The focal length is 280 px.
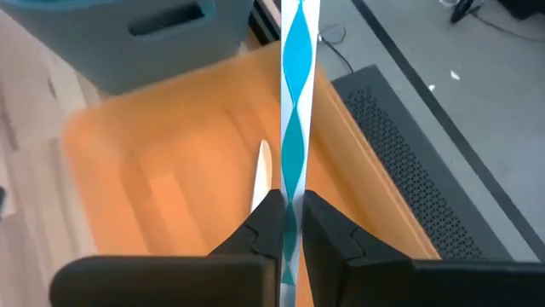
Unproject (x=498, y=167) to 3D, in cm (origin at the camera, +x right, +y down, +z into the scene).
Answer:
(108.2, 5.7, 129.3)

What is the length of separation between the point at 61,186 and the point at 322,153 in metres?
0.222

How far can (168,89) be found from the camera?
0.197 metres

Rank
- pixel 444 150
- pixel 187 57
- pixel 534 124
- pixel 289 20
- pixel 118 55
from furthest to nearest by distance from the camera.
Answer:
pixel 534 124 > pixel 444 150 > pixel 187 57 > pixel 118 55 > pixel 289 20

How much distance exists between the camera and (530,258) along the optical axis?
1.163 metres

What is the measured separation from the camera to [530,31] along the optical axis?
5.333 ft

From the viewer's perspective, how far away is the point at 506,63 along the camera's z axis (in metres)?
1.521

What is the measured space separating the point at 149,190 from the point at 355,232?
20.2 centimetres

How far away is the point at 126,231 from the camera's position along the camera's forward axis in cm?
21.9

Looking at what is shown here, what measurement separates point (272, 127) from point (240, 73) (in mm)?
63

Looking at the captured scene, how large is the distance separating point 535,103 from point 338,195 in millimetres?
1830

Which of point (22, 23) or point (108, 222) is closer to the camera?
point (22, 23)

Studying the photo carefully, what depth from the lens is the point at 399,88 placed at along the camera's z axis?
137.1 centimetres

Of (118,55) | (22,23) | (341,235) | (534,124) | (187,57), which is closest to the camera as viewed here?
(341,235)

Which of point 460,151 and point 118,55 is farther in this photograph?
point 460,151

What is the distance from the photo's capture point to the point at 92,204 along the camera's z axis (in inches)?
7.13

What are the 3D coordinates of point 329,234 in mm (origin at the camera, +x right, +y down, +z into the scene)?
(15, 20, 71)

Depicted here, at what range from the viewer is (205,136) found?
253 mm

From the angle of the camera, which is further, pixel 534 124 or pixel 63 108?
pixel 534 124

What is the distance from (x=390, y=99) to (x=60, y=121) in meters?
0.488

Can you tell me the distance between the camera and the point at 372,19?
150.6cm

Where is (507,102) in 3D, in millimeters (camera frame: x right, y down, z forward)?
(1242, -275, 1431)

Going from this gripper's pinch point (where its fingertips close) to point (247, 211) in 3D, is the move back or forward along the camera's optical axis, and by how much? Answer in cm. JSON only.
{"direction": "forward", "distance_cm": 12.8}

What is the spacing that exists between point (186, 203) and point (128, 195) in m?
0.047

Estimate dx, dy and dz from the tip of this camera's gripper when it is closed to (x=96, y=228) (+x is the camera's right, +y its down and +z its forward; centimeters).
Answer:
(-12.0, 2.8, 6.5)

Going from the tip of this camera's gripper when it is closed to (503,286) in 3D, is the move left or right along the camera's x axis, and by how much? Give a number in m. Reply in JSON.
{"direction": "right", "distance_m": 0.018}

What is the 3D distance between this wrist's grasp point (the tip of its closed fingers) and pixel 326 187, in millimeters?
148
